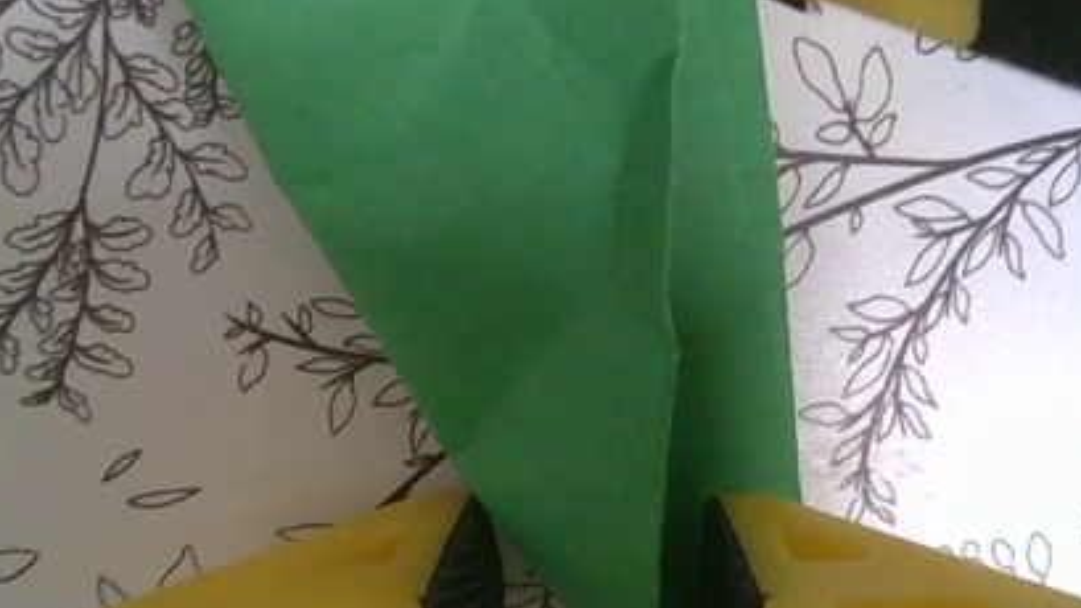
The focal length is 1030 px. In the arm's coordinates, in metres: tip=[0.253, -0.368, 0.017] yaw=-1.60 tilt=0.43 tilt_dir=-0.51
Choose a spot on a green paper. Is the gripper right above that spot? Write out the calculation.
Green paper: pixel (503, 109)
Going straight down, the gripper lands at: (594, 542)
Gap right in the image: about -0.008 m
Gap up in the image: about 0.040 m
Image right, in the arm's axes = (cos(yaw), sin(yaw)) = (cos(-1.60), sin(-1.60)) = (-0.029, -1.000)
Image up, in the arm's axes = (-sin(yaw), cos(yaw)) = (1.000, -0.029)
Move = gap right * image right + gap up * image up = -0.008 * (-0.029, -1.000) + 0.040 * (1.000, -0.029) = (0.040, 0.007) m
New position = tip + move = (0.253, -0.368) + (0.040, 0.007) = (0.293, -0.361) m
Length of the move = sqrt(0.040^2 + 0.007^2) = 0.041 m
Lined up (within 0.02 m)? 0.041 >= 0.02, so no
